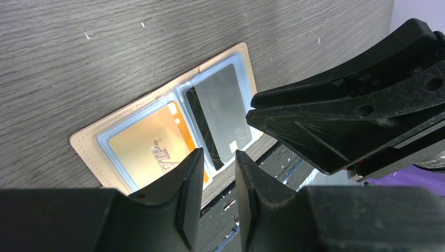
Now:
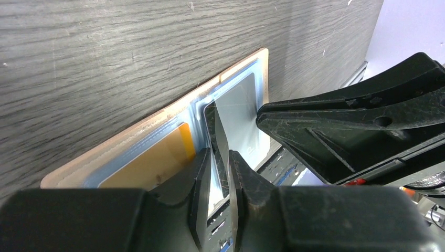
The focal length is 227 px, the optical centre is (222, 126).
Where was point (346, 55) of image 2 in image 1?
[354, 38]
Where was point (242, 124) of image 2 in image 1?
[230, 112]
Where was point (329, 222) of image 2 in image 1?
on the gripper
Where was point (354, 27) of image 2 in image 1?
[358, 9]
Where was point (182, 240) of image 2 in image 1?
on the gripper
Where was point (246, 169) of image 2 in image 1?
on the gripper
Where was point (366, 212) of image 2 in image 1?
on the gripper
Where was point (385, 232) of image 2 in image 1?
on the gripper
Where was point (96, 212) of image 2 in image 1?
on the gripper
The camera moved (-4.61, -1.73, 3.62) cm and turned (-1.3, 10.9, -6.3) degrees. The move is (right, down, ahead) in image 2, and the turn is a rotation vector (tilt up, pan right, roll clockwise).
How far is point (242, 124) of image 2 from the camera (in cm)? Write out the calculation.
In image 1: (230, 112)
Lens distortion: small
Without the rotation = (230, 112) rotated by (1.3, -10.9, 6.3) degrees = (188, 105)
Disparity in x = 188 - 242 = -54 px
Pixels from centre = 188 - 222 = -34 px
Depth = (focal length · move right - pixels from centre · move ahead) / disparity = (227 · (-4.61) - (-34) · 3.62) / (-54) = (-1046.47 - (-123.08)) / (-54) = -923.39 / (-54) = 17.1 cm
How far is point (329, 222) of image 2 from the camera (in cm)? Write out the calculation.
In image 1: it moves with the camera, so can't triangulate
Depth ≈ 3.1 cm
